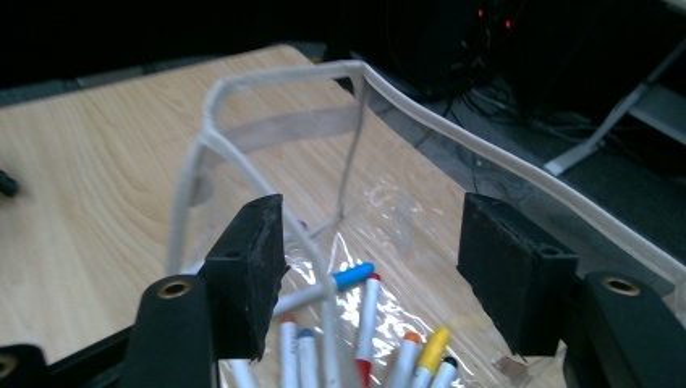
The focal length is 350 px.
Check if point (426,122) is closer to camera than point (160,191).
yes
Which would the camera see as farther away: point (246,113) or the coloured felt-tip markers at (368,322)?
point (246,113)
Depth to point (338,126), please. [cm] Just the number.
29.2
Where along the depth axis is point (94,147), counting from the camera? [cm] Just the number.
43.2
